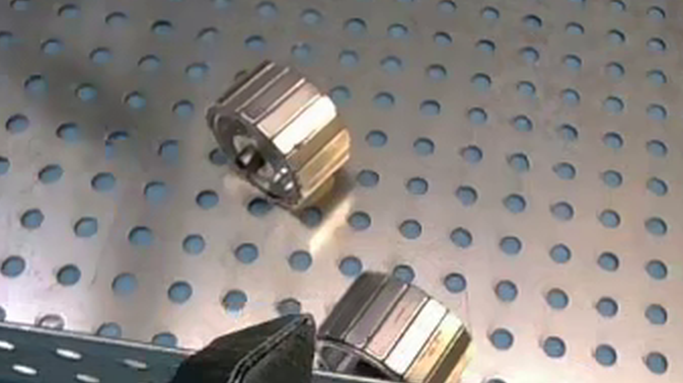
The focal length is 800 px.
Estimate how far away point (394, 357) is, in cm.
18.8
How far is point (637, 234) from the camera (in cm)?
23.8
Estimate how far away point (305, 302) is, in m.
0.215
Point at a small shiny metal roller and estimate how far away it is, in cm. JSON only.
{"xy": [280, 132], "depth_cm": 19.8}
